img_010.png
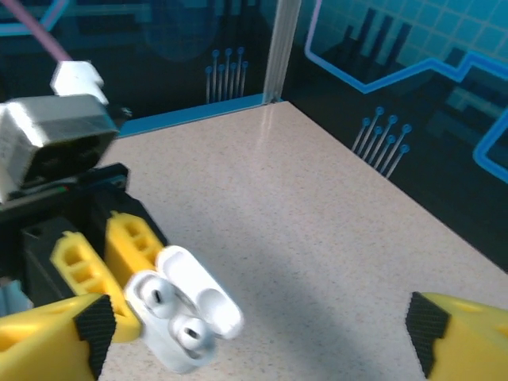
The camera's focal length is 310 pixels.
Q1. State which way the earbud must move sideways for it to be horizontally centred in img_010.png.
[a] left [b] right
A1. [b]

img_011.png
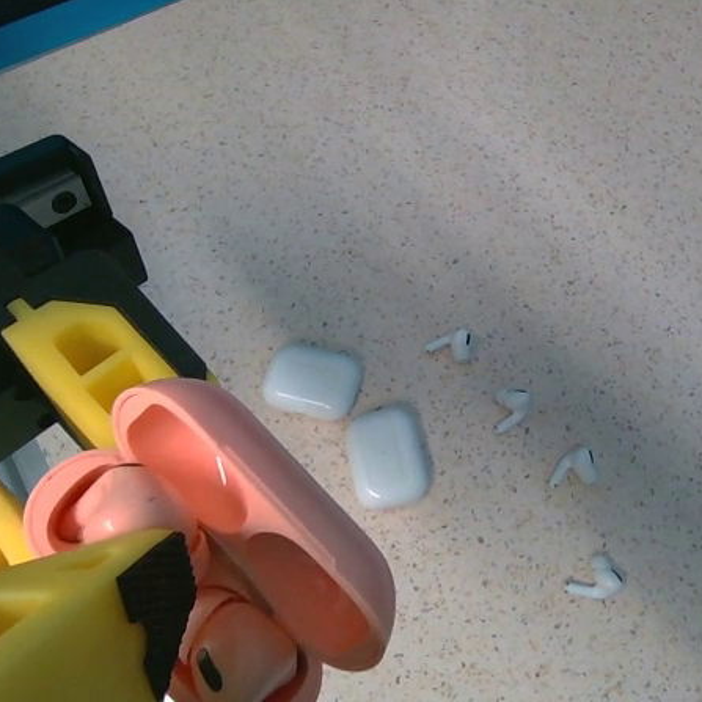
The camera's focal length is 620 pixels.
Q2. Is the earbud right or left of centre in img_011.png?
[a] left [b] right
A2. [b]

